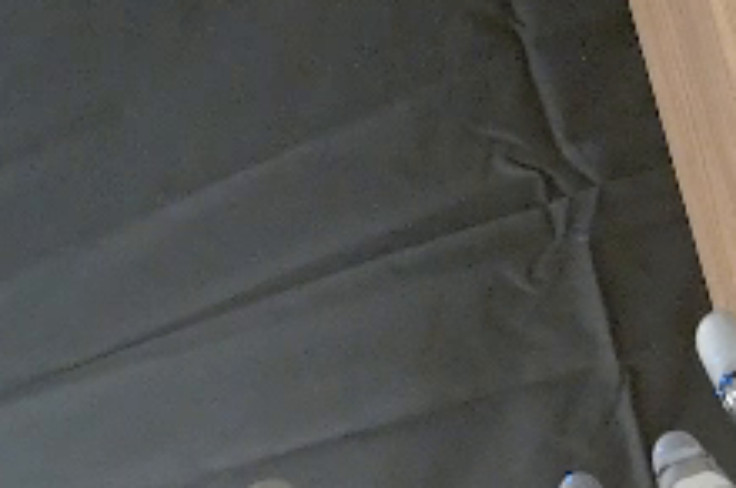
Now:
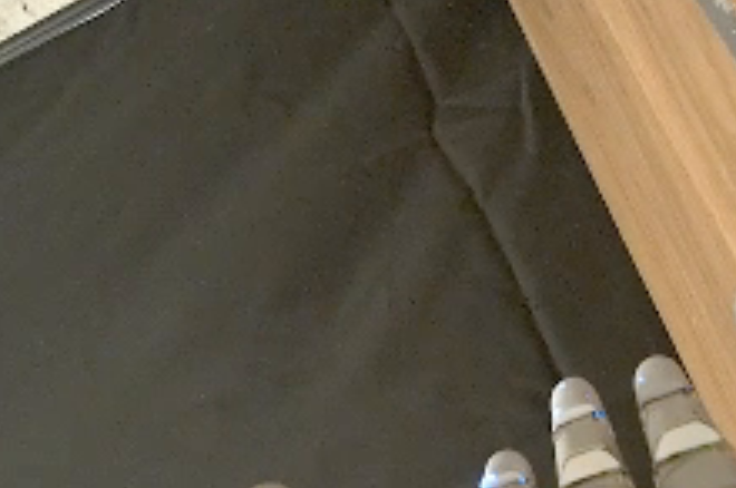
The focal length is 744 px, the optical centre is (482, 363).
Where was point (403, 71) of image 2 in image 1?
out of view
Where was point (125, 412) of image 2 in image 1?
[85, 3]
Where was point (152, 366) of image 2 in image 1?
out of view
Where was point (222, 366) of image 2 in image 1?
out of view
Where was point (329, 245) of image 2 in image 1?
out of view
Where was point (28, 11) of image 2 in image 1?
out of view
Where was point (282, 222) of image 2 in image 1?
out of view
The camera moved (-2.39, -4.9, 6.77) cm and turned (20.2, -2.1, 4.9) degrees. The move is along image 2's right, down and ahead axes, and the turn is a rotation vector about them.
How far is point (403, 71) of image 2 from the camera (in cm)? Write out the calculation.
Same point in image 1: out of view, so can't triangulate
Depth by eye ≈ 66.1 cm
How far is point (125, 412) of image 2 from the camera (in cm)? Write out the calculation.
Same point in image 1: (85, 3)
Lens distortion: small, but non-square pixels can throw off triangulation
Depth by eye ≈ 57.3 cm
